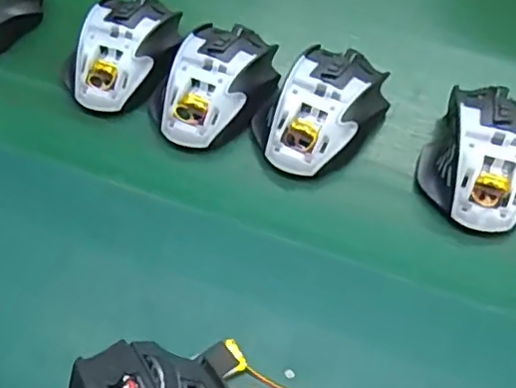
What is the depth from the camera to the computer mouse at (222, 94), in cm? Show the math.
Edges: (251, 29), (181, 149)
Physical size parallel to the image plane ≈ 10.0 cm
Size in pixels = sqrt((251 - 181)^2 + (149 - 29)^2) = 139 px
Focal length ≈ 600 px
Depth = focal length * physical size / size in pixels = 600 * 10.0 / 139 = 43.2 cm
